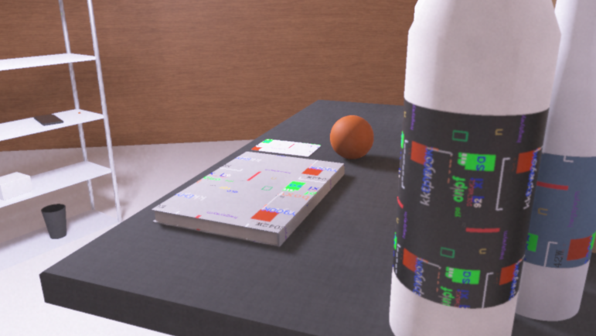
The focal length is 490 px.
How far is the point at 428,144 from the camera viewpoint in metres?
0.253

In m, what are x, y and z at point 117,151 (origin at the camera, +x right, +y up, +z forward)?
(-1.035, 0.096, 2.803)

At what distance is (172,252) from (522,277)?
0.270 metres

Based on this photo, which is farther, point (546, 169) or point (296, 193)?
point (296, 193)

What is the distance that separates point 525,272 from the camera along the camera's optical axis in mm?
319

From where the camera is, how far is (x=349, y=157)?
626mm

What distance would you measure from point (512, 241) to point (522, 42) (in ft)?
0.344

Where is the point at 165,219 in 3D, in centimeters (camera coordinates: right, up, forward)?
(-12.5, -4.9, 46.2)

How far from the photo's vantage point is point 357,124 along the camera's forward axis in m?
0.612

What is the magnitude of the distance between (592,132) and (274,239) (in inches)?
9.95

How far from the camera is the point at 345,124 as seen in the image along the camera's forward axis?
0.614m

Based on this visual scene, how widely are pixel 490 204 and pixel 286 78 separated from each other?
2.734 meters

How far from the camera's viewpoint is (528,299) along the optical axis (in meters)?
0.322

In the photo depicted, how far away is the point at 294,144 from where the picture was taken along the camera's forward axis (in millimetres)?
703

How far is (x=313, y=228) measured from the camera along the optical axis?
451 millimetres

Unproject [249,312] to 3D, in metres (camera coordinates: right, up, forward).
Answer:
(-0.033, -0.099, 0.334)

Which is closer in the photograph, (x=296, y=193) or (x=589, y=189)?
(x=589, y=189)

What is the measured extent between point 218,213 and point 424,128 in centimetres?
25.2

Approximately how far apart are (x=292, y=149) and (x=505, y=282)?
0.440 metres

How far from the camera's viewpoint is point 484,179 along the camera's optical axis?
0.244m
